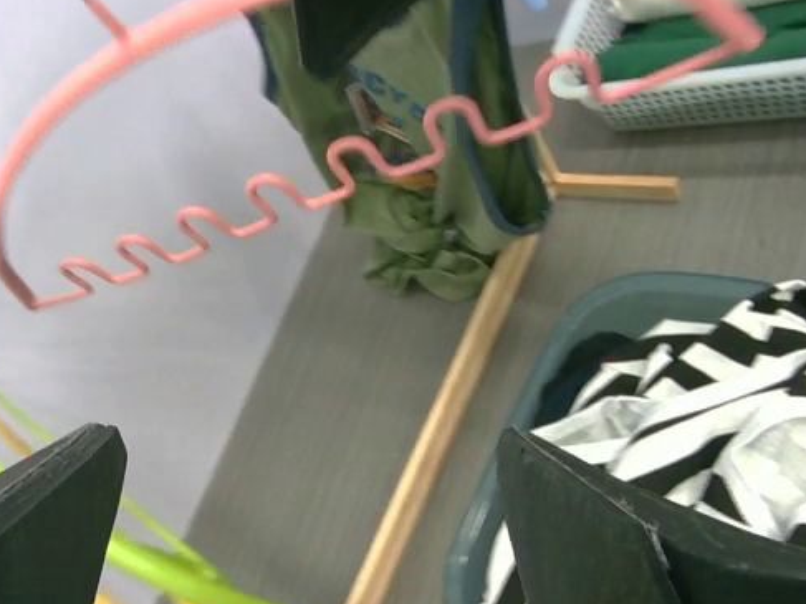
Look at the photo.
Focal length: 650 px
### Sideways distance, fingertips to the cloth @ [725, 417], in meters? Reply in plain English.
I'd say 0.232 m to the right.

### What is the remaining forward travel for the fingers to reach the cloth @ [725, 417], in meters? Reply in plain English.
0.124 m ahead.

